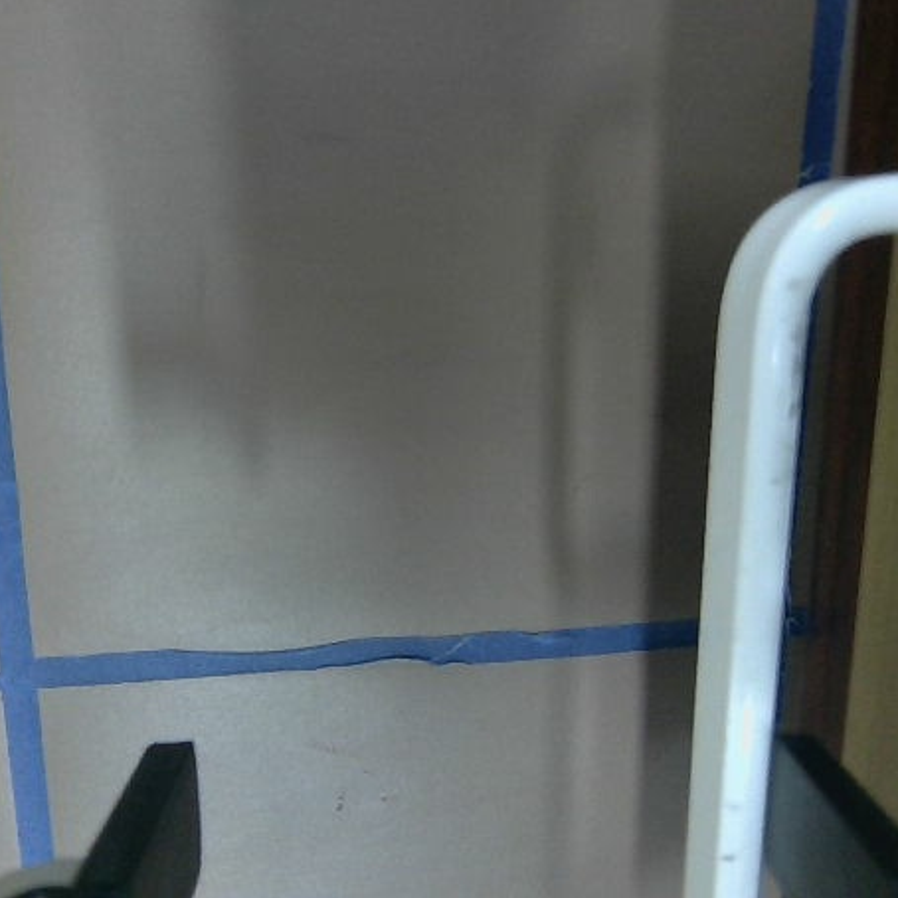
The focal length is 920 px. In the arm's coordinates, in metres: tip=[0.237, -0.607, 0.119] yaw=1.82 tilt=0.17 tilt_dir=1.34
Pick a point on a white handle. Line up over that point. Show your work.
White handle: at (784, 256)
Where the gripper would land: (384, 542)
Error right in the image: about 0.034 m
Error up in the image: about 0.086 m
Image right, in the arm's axes = (cos(yaw), sin(yaw)) = (cos(1.82), sin(1.82)) = (-0.247, 0.969)
Image up, in the arm's axes = (-sin(yaw), cos(yaw)) = (-0.969, -0.247)
Move = error right * image right + error up * image up = 0.034 * (-0.247, 0.969) + 0.086 * (-0.969, -0.247) = (-0.092, 0.012) m
Target = tip + move = (0.237, -0.607) + (-0.092, 0.012) = (0.145, -0.595) m
Distance to move = sqrt((-0.092)^2 + 0.012^2) = 0.093 m
Lined up before the move (within 0.02 m)? 0.093 >= 0.02, so no
